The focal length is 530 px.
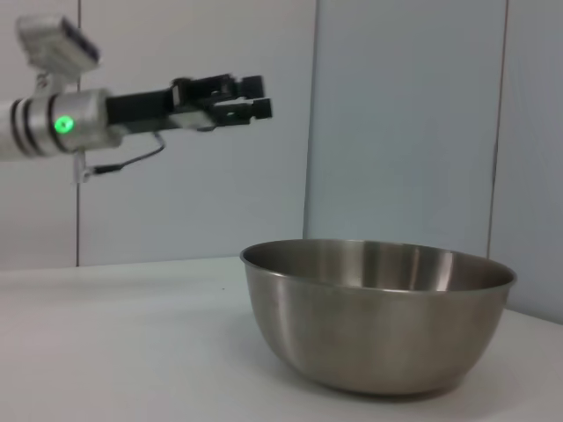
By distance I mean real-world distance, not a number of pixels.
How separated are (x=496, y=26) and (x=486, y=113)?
4.29 inches

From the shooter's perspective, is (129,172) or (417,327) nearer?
(417,327)

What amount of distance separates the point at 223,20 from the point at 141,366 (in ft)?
2.079

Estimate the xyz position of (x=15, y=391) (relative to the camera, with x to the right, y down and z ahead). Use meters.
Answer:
(-0.190, 0.125, 0.375)

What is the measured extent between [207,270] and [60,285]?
0.718ft

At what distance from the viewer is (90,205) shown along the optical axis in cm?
81.6

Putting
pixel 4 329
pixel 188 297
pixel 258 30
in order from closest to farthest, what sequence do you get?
pixel 4 329 < pixel 188 297 < pixel 258 30

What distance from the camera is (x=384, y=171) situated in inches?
33.99

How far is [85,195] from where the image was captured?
0.811 meters

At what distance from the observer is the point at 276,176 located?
0.991 meters

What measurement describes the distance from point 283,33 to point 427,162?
36.4cm

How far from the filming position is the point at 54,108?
52.0cm

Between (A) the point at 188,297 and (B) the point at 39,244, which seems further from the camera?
(B) the point at 39,244

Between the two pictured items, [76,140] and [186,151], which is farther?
[186,151]

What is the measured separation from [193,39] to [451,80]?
0.409 metres

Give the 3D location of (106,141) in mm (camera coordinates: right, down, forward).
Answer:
(-180, -70, 535)

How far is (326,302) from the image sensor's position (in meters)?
0.359

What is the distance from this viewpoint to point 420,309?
1.134 feet

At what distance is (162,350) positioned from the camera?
47.2 centimetres

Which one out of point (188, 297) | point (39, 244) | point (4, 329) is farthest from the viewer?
point (39, 244)

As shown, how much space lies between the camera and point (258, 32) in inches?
36.47

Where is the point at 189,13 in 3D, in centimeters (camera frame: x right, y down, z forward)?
(-15.6, -31.7, 85.6)

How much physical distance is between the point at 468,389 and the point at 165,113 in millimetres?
366
